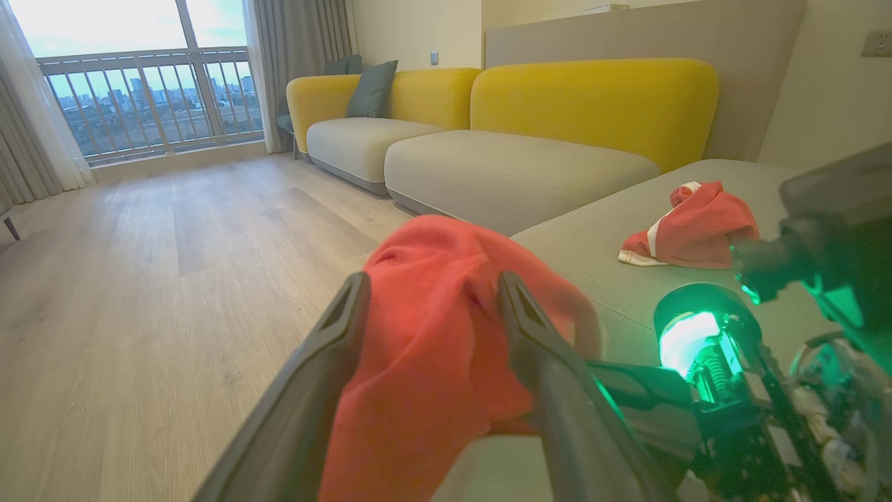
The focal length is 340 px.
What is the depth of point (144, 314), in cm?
109.3
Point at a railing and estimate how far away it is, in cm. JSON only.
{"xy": [141, 120], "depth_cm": 292.1}
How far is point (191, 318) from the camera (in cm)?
107.0
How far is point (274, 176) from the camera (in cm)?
262.6
